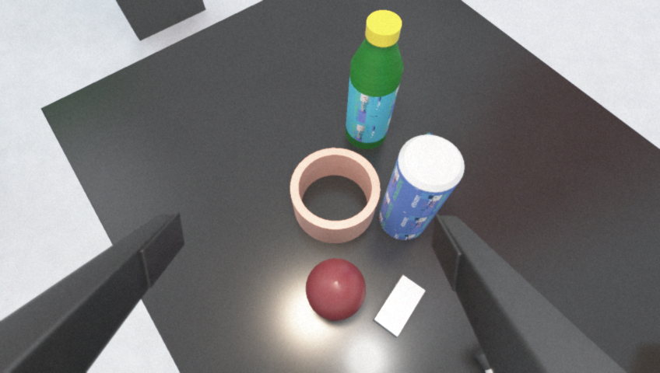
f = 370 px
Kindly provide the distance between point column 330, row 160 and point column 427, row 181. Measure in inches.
6
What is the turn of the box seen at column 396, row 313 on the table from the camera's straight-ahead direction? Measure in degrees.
36
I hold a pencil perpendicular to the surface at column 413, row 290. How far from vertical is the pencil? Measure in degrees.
0
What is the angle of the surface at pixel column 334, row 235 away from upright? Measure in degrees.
0
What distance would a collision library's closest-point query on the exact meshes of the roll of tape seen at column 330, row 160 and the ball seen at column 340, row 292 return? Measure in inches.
1
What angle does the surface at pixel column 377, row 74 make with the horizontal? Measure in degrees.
69
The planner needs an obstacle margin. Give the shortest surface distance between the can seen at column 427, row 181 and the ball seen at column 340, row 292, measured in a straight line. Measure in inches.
2
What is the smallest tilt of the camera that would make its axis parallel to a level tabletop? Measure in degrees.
64
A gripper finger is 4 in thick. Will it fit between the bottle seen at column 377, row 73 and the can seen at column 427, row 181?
no
